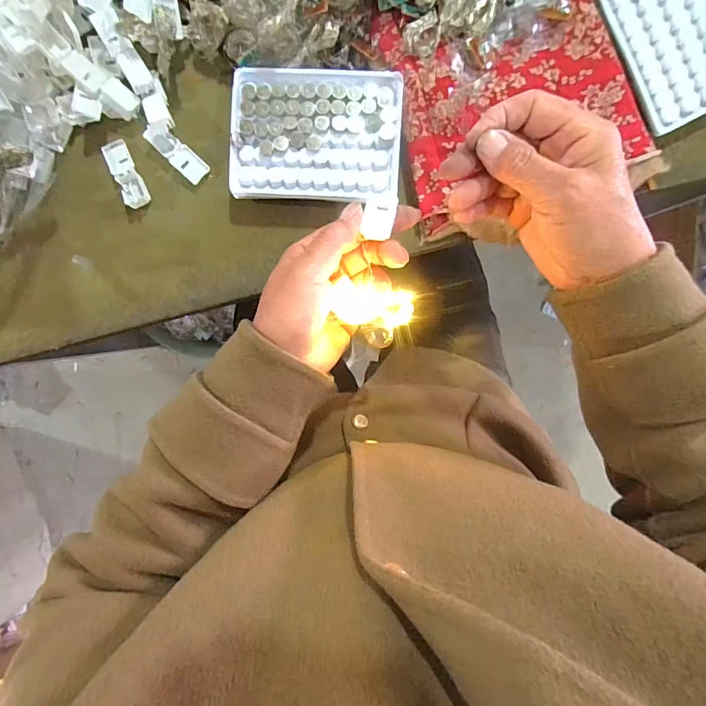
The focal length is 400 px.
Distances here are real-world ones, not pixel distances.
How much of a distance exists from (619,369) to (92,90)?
425mm

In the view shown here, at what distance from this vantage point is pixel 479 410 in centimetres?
40.3

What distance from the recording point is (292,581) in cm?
21.3

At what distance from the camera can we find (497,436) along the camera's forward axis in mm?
400

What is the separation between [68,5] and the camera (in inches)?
11.57

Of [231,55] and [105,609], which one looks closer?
[105,609]

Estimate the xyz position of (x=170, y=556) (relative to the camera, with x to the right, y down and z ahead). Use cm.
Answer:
(-11.7, 13.1, 25.5)

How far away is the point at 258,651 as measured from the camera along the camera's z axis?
187mm

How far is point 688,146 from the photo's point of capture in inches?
12.79

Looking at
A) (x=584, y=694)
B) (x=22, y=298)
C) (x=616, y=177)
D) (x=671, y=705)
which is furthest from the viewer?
(x=22, y=298)

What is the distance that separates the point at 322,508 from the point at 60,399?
1088mm

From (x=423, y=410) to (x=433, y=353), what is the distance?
0.382 ft

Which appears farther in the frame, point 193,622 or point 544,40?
point 544,40

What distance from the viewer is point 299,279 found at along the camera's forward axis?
0.245 m

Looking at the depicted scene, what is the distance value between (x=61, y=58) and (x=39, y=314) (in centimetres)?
19.8

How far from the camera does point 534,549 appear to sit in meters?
0.203

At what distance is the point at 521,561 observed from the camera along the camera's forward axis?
20.0cm

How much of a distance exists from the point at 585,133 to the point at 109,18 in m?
0.338

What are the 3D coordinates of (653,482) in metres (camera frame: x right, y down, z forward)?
(0.194, 0.083, 0.268)

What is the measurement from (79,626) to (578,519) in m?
0.274

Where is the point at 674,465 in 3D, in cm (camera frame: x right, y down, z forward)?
(19.8, 6.9, 25.7)

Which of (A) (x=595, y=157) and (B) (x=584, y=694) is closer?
(B) (x=584, y=694)

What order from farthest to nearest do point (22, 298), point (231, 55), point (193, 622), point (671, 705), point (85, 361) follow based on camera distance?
point (85, 361) > point (22, 298) > point (231, 55) > point (193, 622) > point (671, 705)
